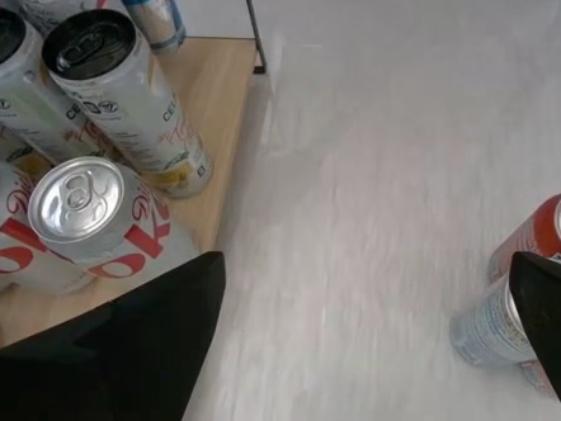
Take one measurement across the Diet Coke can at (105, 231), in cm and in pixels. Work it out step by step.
Real size ≈ 5.7 cm
Edges: (77, 262), (148, 188)
Size in pixels = √((148 − 77)² + (262 − 188)²) = 103 px
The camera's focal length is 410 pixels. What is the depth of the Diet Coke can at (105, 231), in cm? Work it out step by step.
Depth = focal length × real size ÷ size in pixels = 410 × 5.7 ÷ 103 = 22.7 cm
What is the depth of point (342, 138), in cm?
43.8
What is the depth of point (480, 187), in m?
0.406
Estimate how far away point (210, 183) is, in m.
0.363
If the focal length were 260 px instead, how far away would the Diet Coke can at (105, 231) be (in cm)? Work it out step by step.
Depth = focal length × real size ÷ size in pixels = 260 × 5.7 ÷ 103 = 14.4 cm
